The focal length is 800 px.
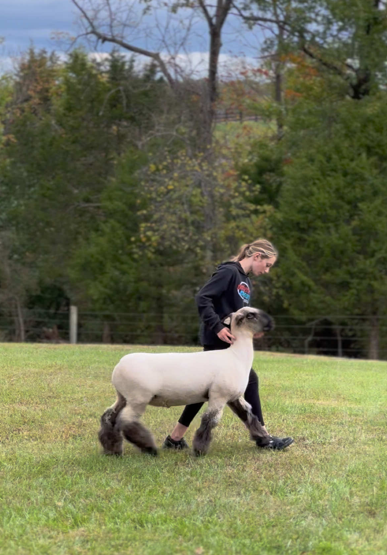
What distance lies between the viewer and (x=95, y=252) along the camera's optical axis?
32313 millimetres

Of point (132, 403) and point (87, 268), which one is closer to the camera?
point (132, 403)

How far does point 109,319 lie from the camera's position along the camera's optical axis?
33.1m

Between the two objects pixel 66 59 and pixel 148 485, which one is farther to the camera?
pixel 66 59

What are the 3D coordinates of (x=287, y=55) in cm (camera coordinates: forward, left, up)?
(3229, -383, 901)

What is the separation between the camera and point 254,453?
22.7 feet

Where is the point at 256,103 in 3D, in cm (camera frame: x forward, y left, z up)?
(3184, -251, 695)

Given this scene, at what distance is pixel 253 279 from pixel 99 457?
911 inches

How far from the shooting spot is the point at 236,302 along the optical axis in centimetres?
702

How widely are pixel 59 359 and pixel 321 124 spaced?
60.0 ft

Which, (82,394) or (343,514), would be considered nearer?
(343,514)

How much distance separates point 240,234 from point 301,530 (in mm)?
24716

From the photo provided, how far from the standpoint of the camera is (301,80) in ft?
106

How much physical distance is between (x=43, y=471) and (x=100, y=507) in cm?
118

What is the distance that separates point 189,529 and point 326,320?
2574 cm

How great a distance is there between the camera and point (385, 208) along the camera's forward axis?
26301 millimetres

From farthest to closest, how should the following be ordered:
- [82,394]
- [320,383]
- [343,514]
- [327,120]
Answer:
[327,120], [320,383], [82,394], [343,514]

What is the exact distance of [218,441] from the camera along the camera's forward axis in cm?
751

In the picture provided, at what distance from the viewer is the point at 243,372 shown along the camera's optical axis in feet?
22.0

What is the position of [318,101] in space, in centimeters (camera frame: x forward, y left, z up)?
(3060, -481, 677)

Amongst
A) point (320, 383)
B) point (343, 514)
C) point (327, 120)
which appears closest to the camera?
point (343, 514)

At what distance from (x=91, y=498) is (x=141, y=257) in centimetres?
2674

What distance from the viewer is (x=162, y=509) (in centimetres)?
517
